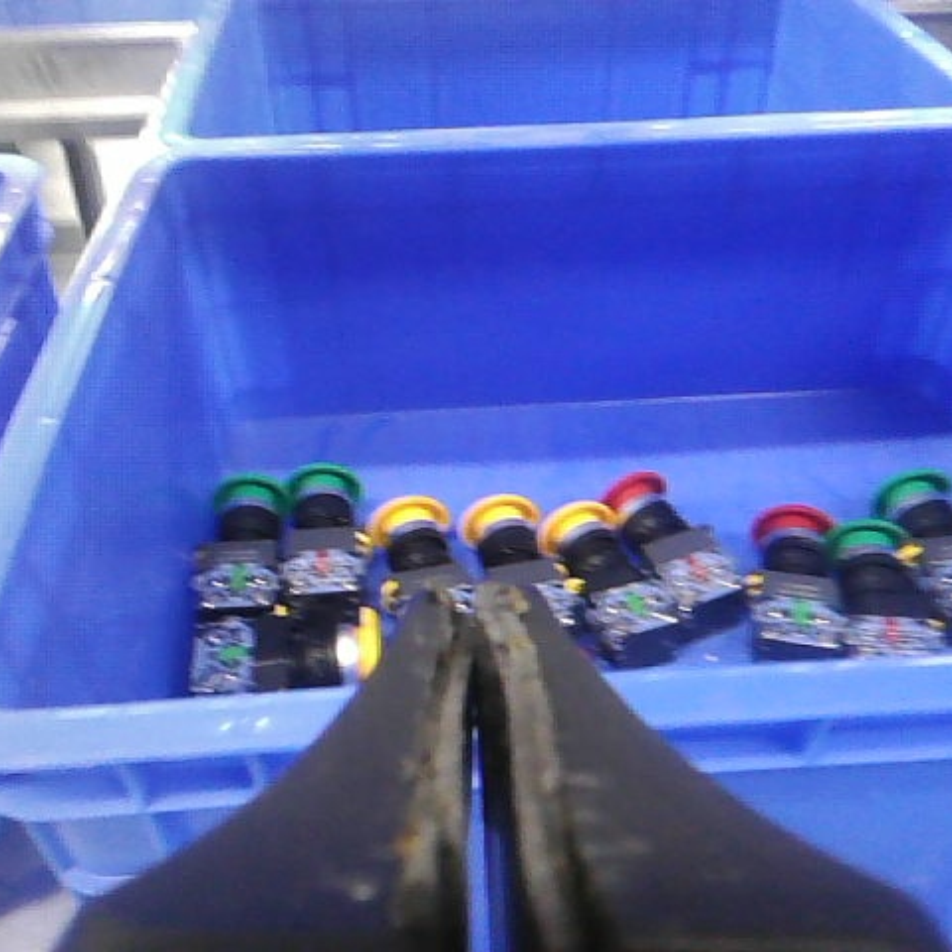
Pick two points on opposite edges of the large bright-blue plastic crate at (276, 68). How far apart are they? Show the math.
Physical size ~ 42.9 cm
Edge pixels: (179, 72), (934, 42)
Apparent size = sqrt((934 - 179)**2 + (72 - 42)**2) = 756 px
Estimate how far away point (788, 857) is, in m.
0.068
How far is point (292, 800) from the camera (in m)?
0.077
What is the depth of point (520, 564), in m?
0.432
